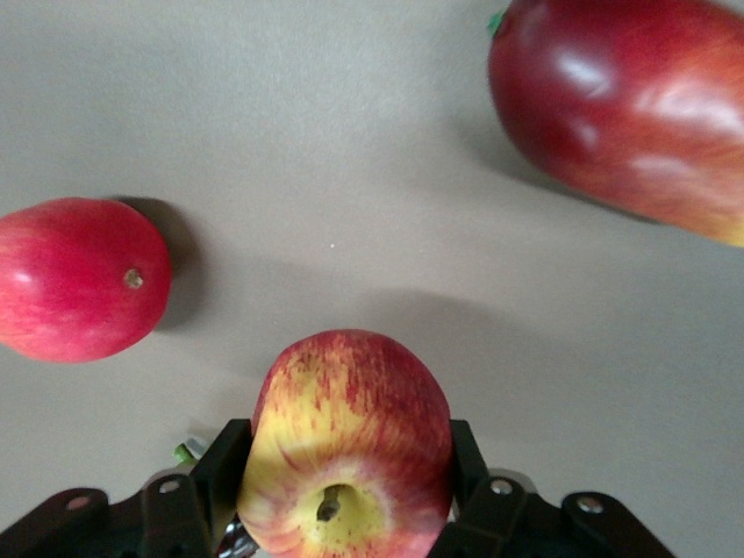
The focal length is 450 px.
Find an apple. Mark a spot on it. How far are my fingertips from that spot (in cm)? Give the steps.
Where the fingertips would meet: pixel (347, 454), depth ~ 16.4 cm
Apple: pixel (350, 462), depth ~ 12.2 cm
Forward = object depth - fingertip depth = 12.2 - 16.4 = -4.2 cm
Right of the fingertips ~ 0.3 cm
Down from the fingertips ~ -1.4 cm
Straight-line distance = sqrt(forward**2 + right**2 + down**2) = sqrt((-4.2)**2 + 0.3**2 + (-1.4)**2) = 4.4 cm
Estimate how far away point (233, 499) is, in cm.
13.6
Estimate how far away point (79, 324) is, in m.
0.182
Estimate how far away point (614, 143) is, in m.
0.136
